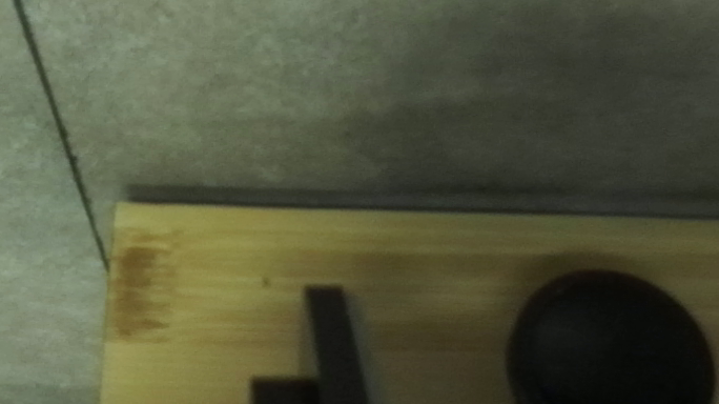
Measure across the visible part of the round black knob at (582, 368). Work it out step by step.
Real span ≈ 3.1 cm
Opposite edges: (507, 368), (716, 368)
Span in the image = 716 - 507 = 209 px
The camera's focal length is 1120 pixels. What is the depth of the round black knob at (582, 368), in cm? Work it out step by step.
Distance from the camera = focal length * real span / span in the image = 1120 * 3.1 / 209 = 16.6 cm
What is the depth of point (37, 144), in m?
0.195
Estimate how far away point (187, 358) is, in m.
0.190
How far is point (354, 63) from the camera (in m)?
0.174
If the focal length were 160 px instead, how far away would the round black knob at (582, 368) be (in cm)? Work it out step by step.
Distance from the camera = focal length * real span / span in the image = 160 * 3.1 / 209 = 2.4 cm
